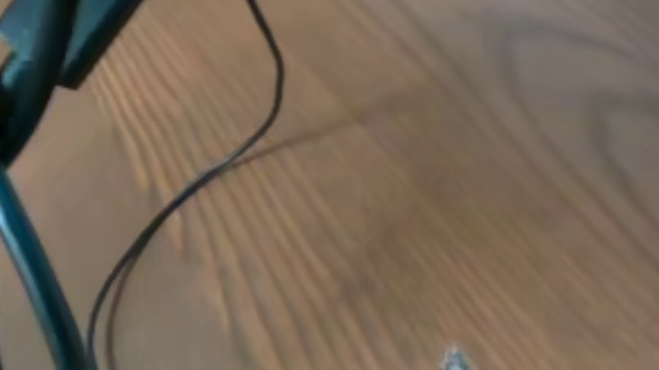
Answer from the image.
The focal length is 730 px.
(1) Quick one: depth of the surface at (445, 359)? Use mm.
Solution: 379mm.
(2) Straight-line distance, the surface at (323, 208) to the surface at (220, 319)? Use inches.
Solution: 3.6in.
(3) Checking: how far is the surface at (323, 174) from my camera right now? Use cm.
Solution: 46.7cm.
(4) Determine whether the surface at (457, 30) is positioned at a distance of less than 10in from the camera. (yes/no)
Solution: No.
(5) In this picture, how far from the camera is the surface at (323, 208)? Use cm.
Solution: 45.2cm.
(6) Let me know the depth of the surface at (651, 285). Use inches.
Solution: 14.7in.
